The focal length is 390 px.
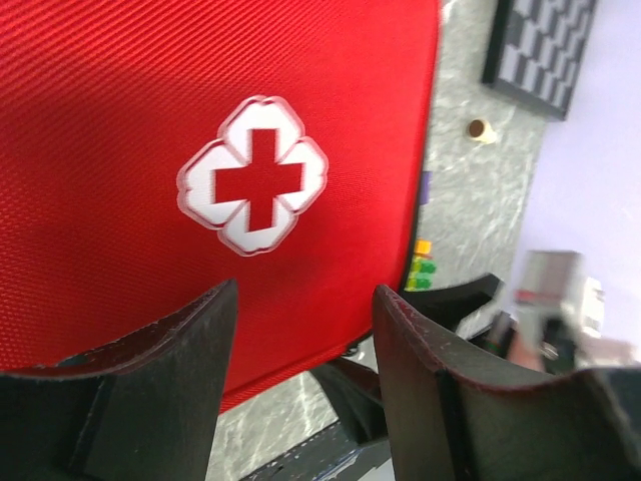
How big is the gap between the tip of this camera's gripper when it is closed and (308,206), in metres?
0.04

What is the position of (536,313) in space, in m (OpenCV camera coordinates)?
(0.094, 0.030, 0.168)

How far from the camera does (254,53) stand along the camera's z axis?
0.14 meters

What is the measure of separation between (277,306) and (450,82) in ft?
1.12

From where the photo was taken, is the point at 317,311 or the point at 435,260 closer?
the point at 317,311

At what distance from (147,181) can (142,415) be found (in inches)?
3.07

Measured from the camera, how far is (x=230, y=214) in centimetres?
15.1

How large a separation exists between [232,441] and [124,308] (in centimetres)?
24.6

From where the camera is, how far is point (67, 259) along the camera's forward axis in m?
0.12

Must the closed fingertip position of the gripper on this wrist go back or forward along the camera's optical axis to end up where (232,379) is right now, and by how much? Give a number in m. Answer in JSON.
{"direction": "forward", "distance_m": 0.035}

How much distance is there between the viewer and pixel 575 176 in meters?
0.67

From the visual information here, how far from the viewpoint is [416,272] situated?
0.37m

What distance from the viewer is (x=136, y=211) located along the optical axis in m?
0.13

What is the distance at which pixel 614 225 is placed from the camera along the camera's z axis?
63.7cm

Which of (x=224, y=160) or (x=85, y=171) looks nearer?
(x=85, y=171)

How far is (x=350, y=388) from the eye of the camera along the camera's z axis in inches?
9.69

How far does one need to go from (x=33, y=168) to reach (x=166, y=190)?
37mm

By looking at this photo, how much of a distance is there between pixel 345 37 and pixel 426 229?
1.071ft

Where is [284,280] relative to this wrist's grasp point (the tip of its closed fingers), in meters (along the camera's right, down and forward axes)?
(-0.010, 0.000, 0.035)

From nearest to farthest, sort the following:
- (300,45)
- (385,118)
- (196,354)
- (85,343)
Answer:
(196,354), (85,343), (300,45), (385,118)

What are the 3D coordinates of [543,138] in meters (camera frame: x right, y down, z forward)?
(0.380, -0.177, 0.658)

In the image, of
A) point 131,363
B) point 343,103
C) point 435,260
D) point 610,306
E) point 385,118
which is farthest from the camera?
point 610,306

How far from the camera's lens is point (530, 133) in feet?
2.01

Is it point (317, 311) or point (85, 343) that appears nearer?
point (85, 343)

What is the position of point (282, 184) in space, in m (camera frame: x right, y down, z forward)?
(-0.015, -0.024, 0.164)

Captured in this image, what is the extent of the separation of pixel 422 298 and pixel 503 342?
6.0 centimetres

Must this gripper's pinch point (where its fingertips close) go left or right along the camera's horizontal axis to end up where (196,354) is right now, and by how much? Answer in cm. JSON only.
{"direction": "left", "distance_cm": 2.6}
